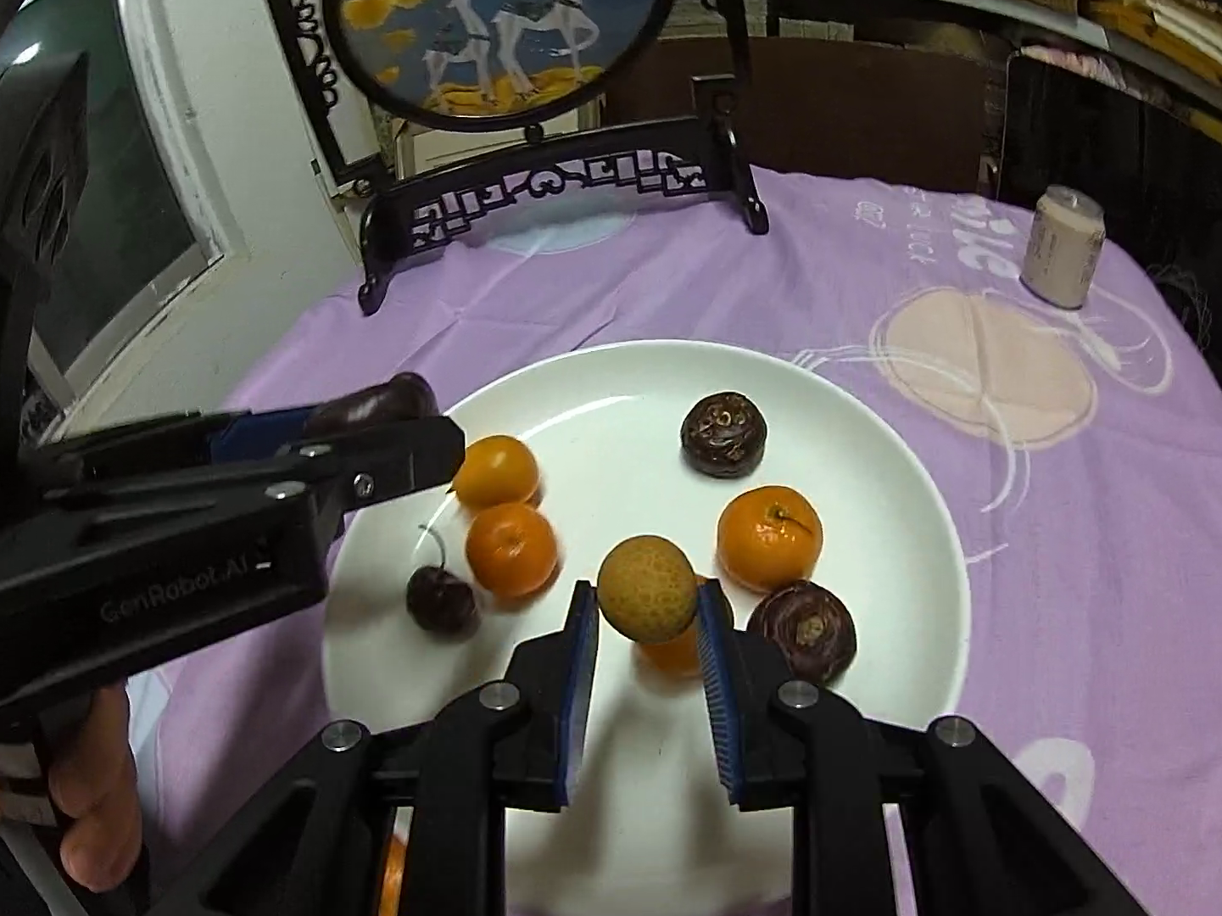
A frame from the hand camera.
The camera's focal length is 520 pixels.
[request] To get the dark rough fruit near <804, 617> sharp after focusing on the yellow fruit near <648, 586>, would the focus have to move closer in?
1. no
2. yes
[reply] 1.
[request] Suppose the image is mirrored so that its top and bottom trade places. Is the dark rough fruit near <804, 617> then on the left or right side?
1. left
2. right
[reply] 2.
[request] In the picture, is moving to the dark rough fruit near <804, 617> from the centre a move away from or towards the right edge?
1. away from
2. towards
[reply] 2.
